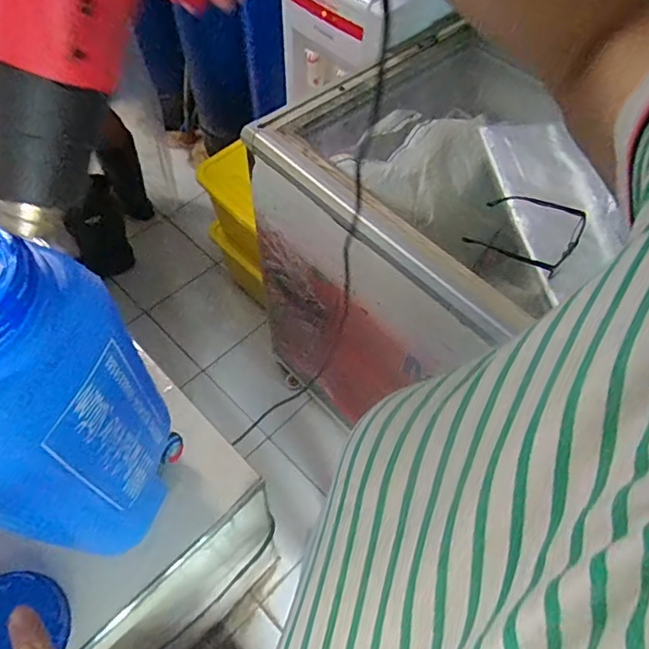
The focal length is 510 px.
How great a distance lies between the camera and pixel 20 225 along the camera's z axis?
0.293m

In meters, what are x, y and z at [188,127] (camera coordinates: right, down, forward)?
(-0.600, -0.866, 2.262)

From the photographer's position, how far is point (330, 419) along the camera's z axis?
5.280 feet

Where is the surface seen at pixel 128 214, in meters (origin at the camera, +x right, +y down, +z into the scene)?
(-0.744, -0.417, 1.954)

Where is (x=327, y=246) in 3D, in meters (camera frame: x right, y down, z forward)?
(0.006, -0.145, 0.958)

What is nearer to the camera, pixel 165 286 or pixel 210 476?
pixel 210 476

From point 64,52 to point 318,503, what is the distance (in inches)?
56.37

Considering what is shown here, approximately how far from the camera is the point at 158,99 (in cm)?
210.8

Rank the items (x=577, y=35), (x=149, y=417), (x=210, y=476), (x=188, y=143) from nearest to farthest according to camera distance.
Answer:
(x=577, y=35) < (x=149, y=417) < (x=210, y=476) < (x=188, y=143)

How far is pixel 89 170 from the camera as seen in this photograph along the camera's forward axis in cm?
176.5

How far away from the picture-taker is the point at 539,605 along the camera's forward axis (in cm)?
18.1

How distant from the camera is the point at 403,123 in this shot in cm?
102.6

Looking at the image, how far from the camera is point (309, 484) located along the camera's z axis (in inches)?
60.46

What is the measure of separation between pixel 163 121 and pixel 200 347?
1.016m

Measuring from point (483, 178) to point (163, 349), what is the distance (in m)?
1.155

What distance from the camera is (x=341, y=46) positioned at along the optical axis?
1.237 m

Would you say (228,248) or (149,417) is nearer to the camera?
(149,417)

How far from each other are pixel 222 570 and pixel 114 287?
1296 millimetres

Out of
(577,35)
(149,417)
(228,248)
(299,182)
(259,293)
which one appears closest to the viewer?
(577,35)

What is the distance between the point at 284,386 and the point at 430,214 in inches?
38.08

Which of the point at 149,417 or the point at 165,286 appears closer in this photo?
the point at 149,417

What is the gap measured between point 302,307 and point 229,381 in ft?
1.897

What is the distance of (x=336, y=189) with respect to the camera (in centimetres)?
85.8
